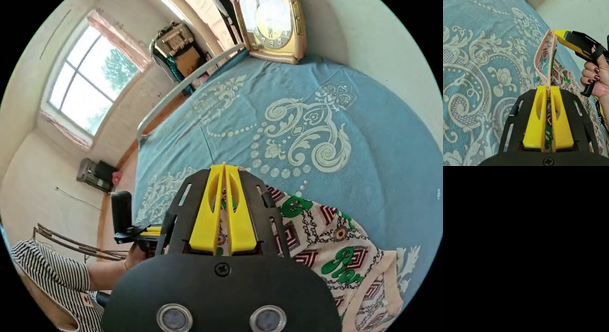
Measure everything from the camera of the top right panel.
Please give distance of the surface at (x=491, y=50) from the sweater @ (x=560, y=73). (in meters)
The distance is about 0.317 meters.

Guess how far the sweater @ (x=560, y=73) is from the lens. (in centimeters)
It's roughly 41.4 centimeters from the lens.

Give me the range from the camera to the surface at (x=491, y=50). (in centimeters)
The depth is 20.2 centimeters.

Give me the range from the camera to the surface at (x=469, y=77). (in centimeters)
About 14.4 centimeters.

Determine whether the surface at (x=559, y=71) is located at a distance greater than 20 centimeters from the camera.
Yes

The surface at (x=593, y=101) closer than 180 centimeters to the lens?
Yes

